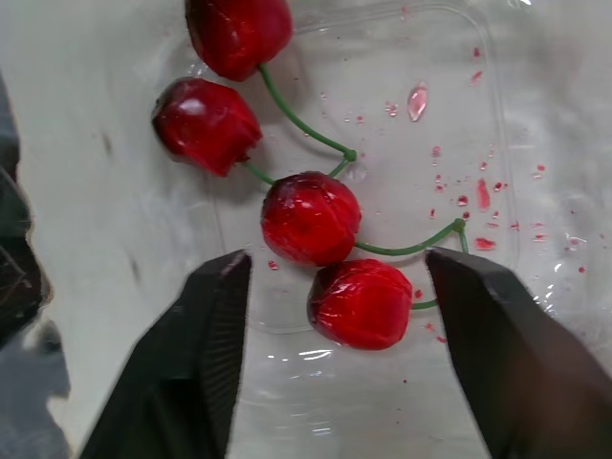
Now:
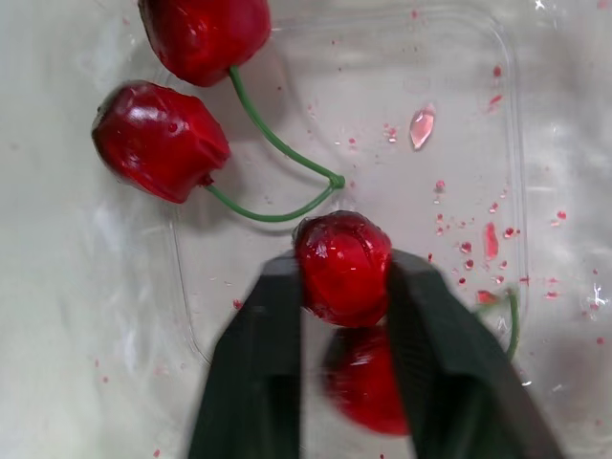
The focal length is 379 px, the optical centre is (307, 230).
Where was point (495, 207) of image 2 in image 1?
[485, 165]
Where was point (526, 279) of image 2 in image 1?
[516, 225]
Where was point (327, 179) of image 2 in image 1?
[342, 153]
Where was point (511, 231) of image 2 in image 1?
[499, 185]
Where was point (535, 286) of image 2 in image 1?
[525, 231]
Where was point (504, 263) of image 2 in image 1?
[496, 213]
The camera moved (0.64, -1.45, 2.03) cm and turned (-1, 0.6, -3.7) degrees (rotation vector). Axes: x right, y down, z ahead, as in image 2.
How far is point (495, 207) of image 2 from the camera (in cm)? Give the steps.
In image 1: (485, 165)
Lens distortion: small
With the camera's turn undone = (485, 165) rotated by (1, -0.6, 3.7) degrees = (485, 170)
Shift in y = 170 - 207 = -37 px
Pixels from centre = 170 - 230 = -60 px
Depth = (focal length * move down - pixels from centre * move ahead) / shift = (379 * (-1.45) - (-60) * 2.03) / (-37) = (-549.55 - (-121.8)) / (-37) = -427.75 / (-37) = 11.6 cm
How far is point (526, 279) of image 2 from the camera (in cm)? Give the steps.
In image 1: (516, 225)
Lens distortion: small
With the camera's turn undone = (516, 225) rotated by (1, -0.6, 3.7) degrees = (511, 232)
Shift in y = 232 - 279 = -47 px
Pixels from centre = 232 - 230 = 2 px
Depth = (focal length * move down - pixels from centre * move ahead) / shift = (379 * (-1.45) - 2 * 2.03) / (-47) = (-549.55 - 4.06) / (-47) = -553.61 / (-47) = 11.8 cm
